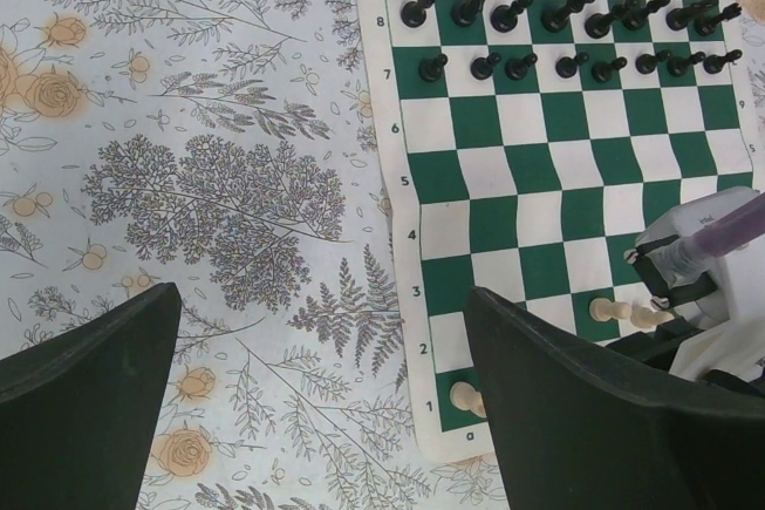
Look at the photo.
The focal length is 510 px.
Q: Is the pawn at (603,310) at a distance of less than 20 cm from the tips of the gripper fingers? Yes or no?
A: No.
Q: how much to nudge the hand left or right for the board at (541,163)
Answer in a sentence.
A: For the fingers to line up with the board, the hand should shift 15.2 cm to the right.
Q: how far ahead of the gripper tips is the board along its axis
Answer in a sentence.
A: Measured along the approach axis, the fingertips are short of the board by 18.9 cm.
